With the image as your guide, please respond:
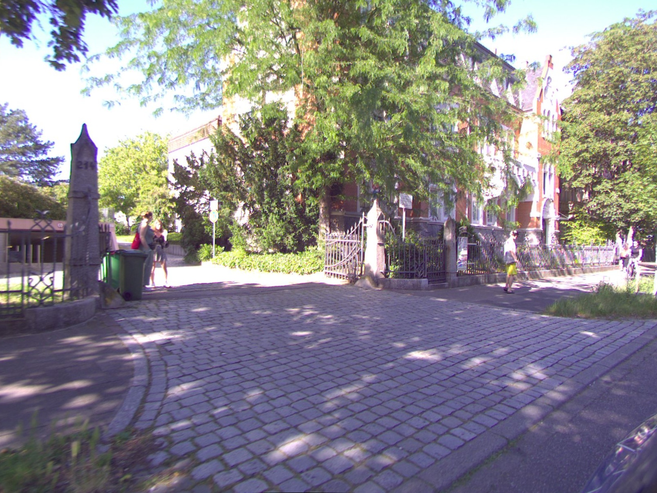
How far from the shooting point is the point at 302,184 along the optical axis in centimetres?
1740

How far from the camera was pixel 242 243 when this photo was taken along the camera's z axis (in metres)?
17.3

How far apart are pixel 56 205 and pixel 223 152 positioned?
21.2 m

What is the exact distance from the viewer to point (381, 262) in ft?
38.3

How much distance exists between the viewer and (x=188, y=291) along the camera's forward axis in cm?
854

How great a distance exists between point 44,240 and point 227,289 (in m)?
4.27

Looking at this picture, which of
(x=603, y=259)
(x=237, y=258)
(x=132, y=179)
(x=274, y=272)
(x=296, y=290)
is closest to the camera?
(x=296, y=290)

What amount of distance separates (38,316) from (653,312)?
1177 centimetres

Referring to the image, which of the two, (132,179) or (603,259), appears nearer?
(603,259)

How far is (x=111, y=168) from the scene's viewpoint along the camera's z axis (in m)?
47.5

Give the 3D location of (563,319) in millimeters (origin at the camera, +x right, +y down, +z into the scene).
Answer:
(4403, 1321, 8002)

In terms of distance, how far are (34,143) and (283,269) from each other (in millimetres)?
38315

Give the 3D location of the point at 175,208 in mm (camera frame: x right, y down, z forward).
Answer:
(-8022, -1900, 20882)

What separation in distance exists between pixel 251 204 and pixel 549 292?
10.6m

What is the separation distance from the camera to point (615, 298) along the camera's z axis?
9.74 meters

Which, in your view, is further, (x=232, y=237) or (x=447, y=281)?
(x=232, y=237)

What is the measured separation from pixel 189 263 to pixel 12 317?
15.4 metres

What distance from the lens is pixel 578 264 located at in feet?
71.1

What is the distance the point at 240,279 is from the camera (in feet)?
36.4

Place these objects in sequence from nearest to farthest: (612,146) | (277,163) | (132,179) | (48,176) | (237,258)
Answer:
(277,163), (237,258), (612,146), (48,176), (132,179)

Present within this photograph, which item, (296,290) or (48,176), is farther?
(48,176)

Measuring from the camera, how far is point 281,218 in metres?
16.1

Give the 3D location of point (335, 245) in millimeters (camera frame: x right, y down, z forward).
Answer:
(194, -44, 12766)
